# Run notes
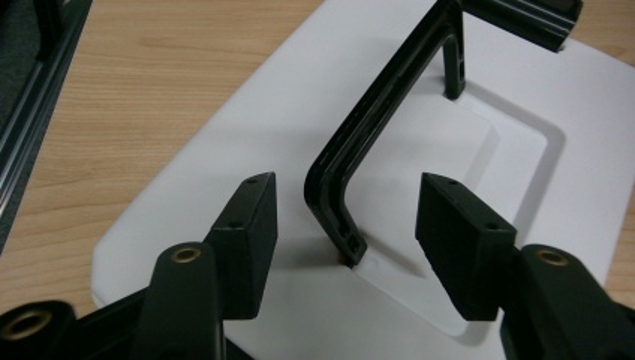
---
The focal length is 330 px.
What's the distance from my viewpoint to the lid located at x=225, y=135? 146 millimeters
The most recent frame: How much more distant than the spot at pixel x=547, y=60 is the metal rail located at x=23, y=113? 712 millimeters
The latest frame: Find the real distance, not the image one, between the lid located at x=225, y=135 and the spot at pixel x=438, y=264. 103 millimeters
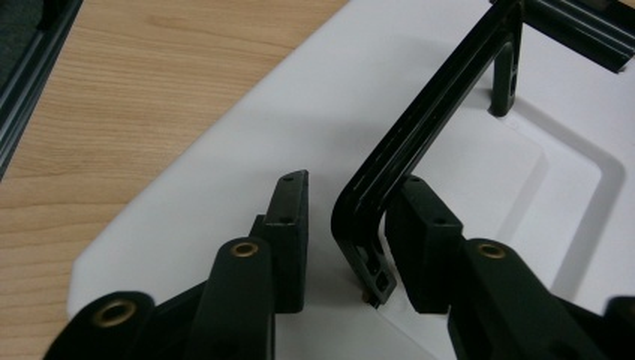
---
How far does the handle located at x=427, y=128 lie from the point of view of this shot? 79 millimeters
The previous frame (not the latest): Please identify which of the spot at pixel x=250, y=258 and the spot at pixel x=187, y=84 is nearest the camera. the spot at pixel x=250, y=258
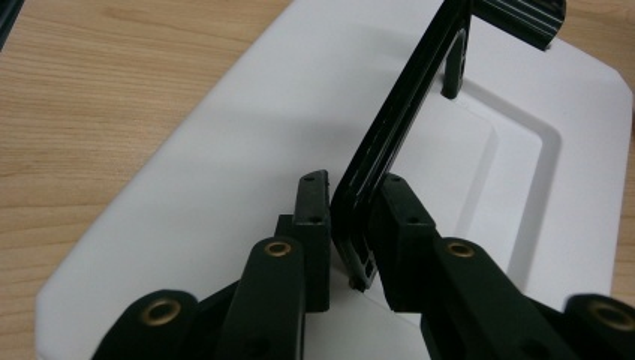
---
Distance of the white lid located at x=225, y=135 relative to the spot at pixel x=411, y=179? 92 millimeters
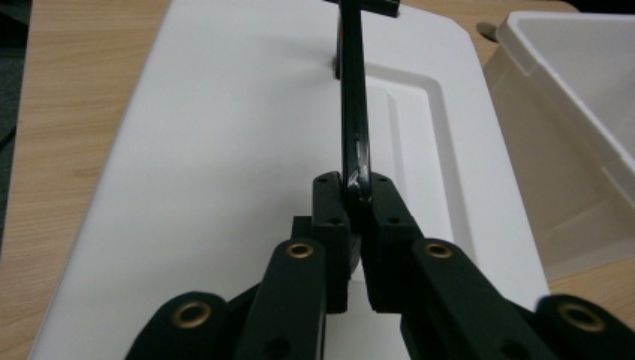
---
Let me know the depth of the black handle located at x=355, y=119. 95 millimeters
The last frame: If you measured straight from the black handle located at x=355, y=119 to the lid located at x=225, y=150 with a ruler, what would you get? 87 millimeters
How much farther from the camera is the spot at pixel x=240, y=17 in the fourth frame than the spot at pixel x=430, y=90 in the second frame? 129 millimeters
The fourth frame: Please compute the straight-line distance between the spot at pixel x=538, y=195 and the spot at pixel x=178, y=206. 222 millimeters
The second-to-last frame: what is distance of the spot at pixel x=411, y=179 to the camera 160 millimeters
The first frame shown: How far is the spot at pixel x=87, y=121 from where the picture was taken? 175 millimeters
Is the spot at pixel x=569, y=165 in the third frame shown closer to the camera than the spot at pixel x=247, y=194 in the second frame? no
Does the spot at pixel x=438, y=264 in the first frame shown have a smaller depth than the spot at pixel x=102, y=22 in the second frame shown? yes
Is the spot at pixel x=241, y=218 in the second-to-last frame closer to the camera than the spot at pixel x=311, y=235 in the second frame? no
